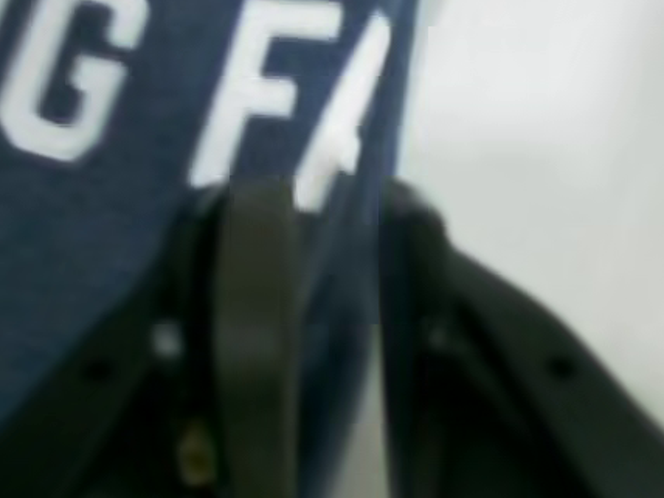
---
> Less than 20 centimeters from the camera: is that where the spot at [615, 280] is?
Yes.
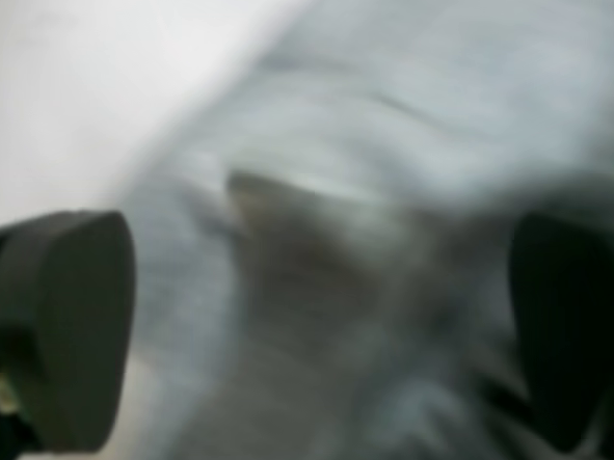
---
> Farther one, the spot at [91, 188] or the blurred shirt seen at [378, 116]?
The spot at [91, 188].
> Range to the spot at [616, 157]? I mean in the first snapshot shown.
16.2 centimeters.
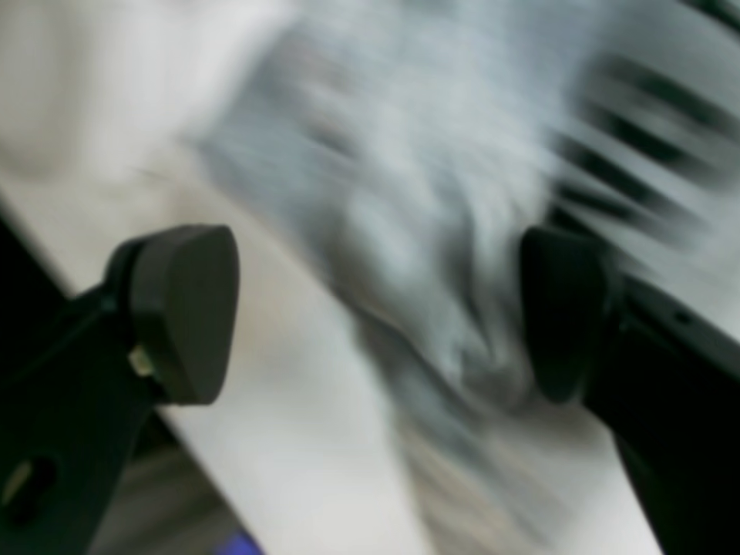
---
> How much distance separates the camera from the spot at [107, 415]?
6.8 centimeters.
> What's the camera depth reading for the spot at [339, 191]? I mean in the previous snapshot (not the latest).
20.7 centimeters.
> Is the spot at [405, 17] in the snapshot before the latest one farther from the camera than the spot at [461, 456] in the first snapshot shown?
Yes.
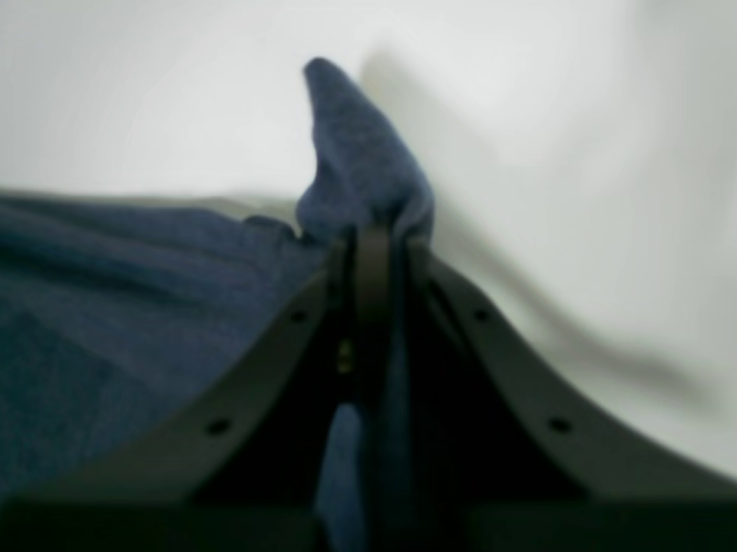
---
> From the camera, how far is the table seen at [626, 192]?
13.6 centimeters.
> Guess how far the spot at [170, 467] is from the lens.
5.0 centimeters.
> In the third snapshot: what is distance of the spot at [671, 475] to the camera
6.1 centimeters.
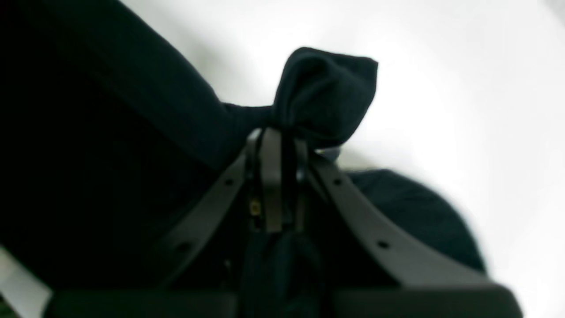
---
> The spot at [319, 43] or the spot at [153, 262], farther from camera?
The spot at [319, 43].
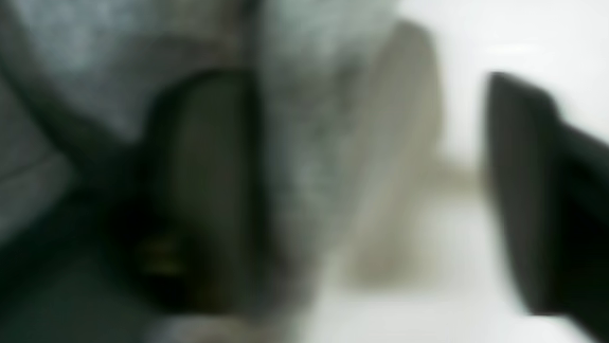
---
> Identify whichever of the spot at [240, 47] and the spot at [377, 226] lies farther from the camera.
The spot at [377, 226].
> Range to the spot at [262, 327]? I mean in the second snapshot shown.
21.6 centimeters.
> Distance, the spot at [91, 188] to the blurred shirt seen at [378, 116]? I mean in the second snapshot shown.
13.2 centimeters.
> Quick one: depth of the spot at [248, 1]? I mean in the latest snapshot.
10.1 centimeters.
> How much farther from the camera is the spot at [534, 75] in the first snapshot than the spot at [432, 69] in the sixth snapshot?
3.6 centimeters.
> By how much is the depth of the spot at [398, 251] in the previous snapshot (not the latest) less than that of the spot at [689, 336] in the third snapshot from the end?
7.0 centimeters.
